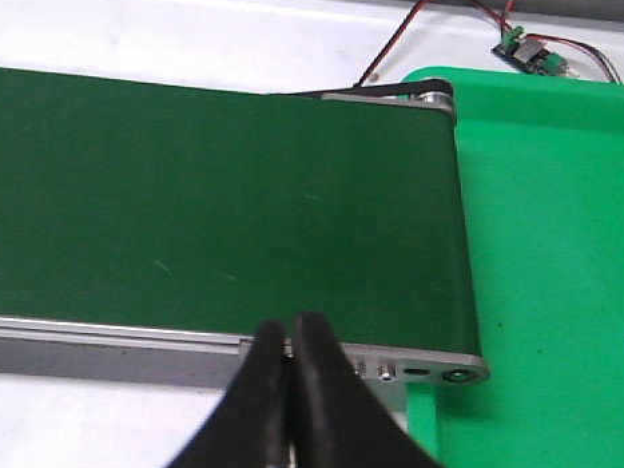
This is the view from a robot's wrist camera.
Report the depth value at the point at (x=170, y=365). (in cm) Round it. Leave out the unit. 32
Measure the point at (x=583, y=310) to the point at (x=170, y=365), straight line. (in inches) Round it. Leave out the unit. 9
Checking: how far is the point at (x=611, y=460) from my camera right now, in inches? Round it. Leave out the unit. 14
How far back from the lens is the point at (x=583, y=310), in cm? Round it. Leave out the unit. 39
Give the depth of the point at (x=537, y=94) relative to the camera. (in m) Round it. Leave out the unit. 0.45
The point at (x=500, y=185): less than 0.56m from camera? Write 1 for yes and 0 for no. 1
